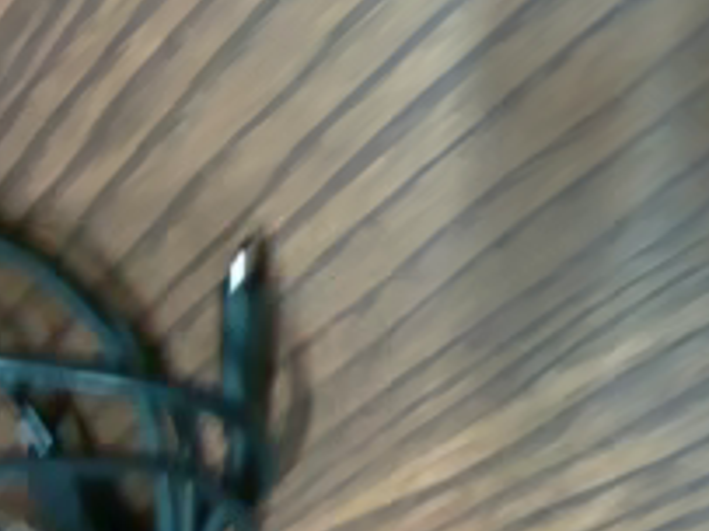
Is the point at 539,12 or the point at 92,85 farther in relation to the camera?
the point at 92,85

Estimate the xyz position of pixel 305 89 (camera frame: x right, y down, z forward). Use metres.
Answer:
(-0.008, -0.031, 0.201)

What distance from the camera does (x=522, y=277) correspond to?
197mm

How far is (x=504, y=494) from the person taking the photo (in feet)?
0.708

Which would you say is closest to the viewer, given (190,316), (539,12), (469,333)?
(539,12)

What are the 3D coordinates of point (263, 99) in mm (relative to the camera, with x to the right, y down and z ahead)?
(-15, -29, 205)

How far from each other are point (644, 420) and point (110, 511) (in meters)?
0.120

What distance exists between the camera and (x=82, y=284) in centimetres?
23.8

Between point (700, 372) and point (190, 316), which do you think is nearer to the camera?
point (700, 372)

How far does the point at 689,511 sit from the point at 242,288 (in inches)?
3.62

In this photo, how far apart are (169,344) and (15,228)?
3.8cm

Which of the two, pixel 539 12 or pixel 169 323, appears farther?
pixel 169 323

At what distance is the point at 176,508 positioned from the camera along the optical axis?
0.806 feet

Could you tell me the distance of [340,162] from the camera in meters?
0.203

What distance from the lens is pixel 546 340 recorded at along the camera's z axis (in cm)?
20.0

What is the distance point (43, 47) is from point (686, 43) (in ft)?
0.388

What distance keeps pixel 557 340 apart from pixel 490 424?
0.075ft

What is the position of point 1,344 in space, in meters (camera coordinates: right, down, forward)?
(-0.069, 0.015, 0.253)

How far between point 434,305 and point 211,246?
4.5 cm

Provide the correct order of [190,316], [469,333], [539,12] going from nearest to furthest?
1. [539,12]
2. [469,333]
3. [190,316]

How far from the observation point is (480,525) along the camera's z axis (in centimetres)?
22.1

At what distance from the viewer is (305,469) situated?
0.233m

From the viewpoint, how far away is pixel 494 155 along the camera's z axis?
0.190 meters
